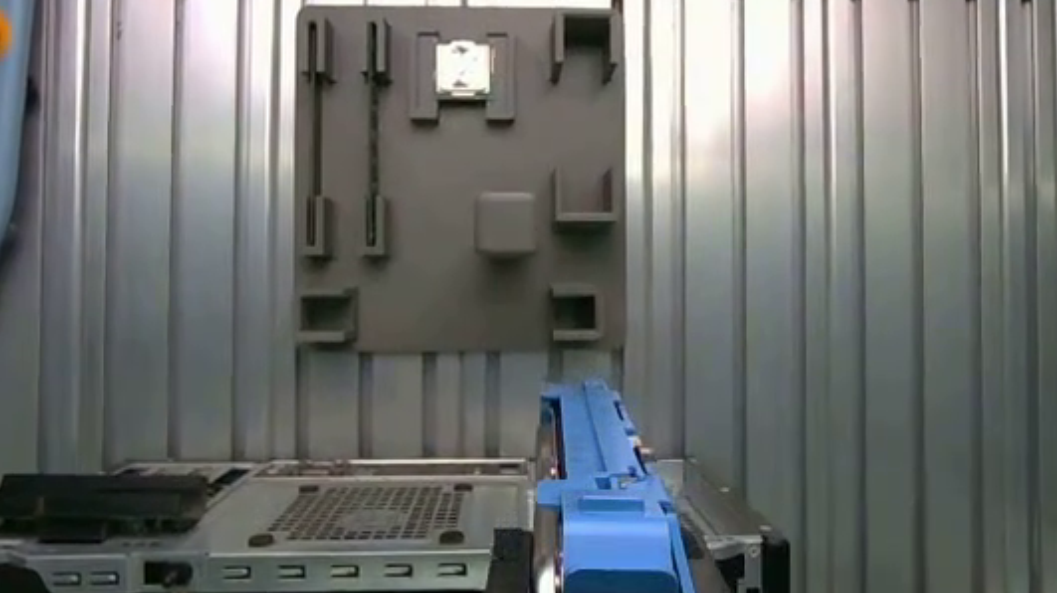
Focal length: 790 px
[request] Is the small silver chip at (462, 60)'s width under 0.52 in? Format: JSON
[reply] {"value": false}
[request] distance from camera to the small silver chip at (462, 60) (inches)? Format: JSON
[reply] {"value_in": 19.0}
